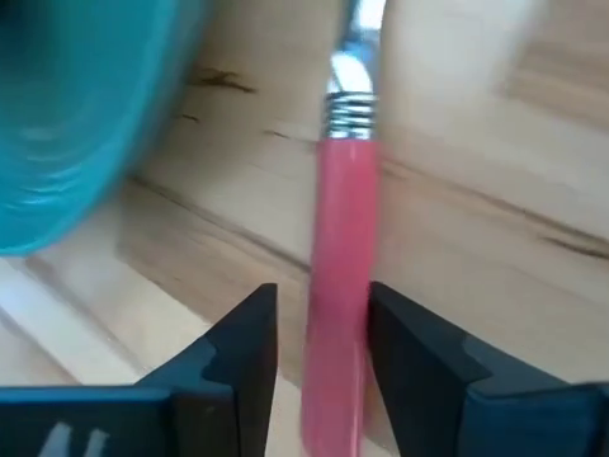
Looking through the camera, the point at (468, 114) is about 82 millimeters away.
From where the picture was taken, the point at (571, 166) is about 77 millimeters away.
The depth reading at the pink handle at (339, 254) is 93 millimeters.
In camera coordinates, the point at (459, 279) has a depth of 92 millimeters.
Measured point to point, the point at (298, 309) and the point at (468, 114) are 63 millimeters apart.
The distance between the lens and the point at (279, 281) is 113 millimeters.
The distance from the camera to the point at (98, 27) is 108 millimeters.
